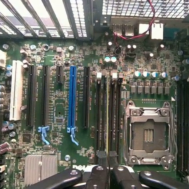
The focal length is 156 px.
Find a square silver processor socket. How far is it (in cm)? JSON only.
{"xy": [148, 134], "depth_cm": 23.5}
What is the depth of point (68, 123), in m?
0.23
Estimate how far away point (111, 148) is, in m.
0.23
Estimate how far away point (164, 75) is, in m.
0.23
